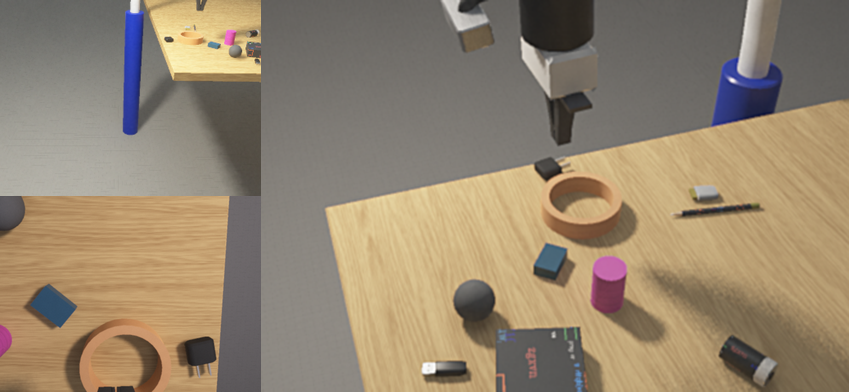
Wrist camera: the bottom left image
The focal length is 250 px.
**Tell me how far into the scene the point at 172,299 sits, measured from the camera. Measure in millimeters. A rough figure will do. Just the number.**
272

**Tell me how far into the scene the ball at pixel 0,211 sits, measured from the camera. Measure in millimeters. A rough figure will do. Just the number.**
204

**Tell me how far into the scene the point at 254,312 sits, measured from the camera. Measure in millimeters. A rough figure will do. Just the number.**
1008

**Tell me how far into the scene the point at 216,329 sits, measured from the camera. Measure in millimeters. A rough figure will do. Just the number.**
282

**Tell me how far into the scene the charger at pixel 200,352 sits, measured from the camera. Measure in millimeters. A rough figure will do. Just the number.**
269

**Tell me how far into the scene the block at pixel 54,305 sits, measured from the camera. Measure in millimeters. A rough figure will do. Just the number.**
249

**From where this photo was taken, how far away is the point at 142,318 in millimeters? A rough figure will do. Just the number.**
273

